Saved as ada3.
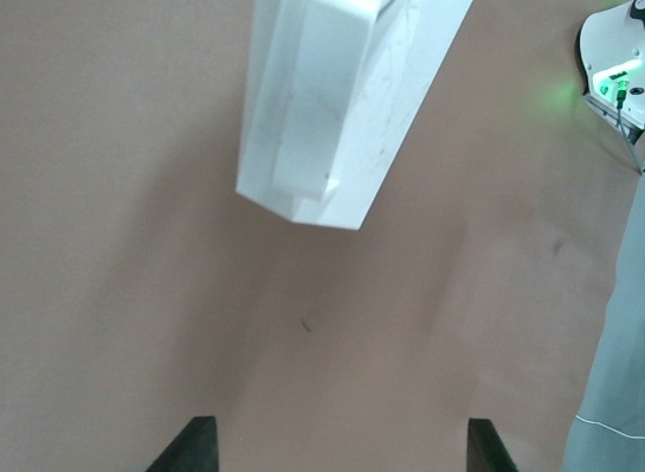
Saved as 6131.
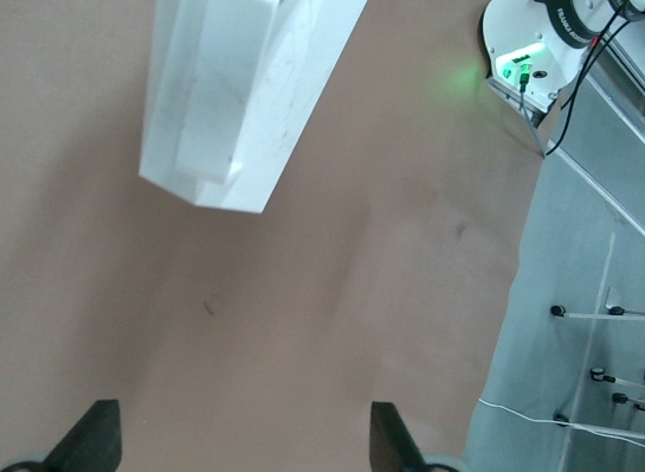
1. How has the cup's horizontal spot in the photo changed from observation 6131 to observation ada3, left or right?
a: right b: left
a: right
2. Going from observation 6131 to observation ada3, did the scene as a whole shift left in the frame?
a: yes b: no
b: no
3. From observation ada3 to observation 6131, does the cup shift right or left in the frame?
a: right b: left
b: left
